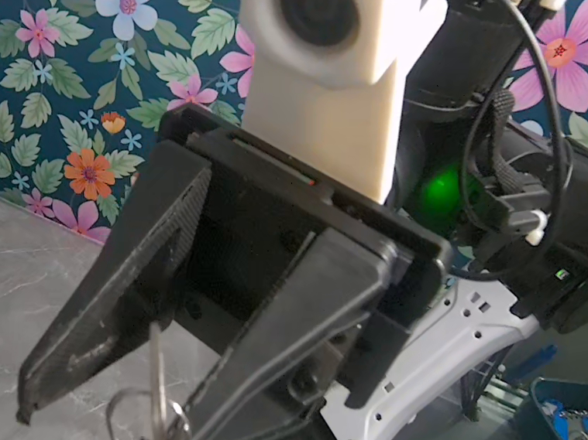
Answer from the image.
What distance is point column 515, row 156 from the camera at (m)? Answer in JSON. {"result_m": 0.281}
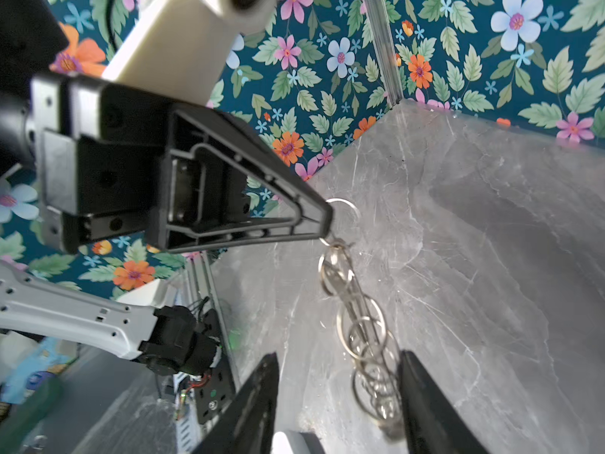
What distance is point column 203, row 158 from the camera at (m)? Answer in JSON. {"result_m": 0.121}
